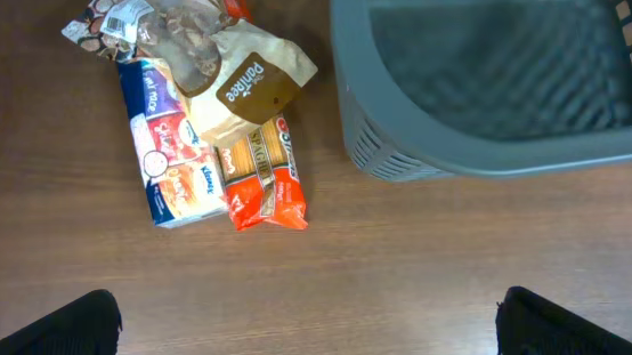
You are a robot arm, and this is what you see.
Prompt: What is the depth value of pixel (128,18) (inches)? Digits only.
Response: 14.5

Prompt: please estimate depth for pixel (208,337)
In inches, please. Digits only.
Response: 15.6

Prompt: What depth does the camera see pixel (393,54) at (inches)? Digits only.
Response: 17.4

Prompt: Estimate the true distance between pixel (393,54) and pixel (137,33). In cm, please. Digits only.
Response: 27.9

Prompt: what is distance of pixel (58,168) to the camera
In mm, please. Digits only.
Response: 421

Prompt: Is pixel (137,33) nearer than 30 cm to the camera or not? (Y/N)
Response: N.

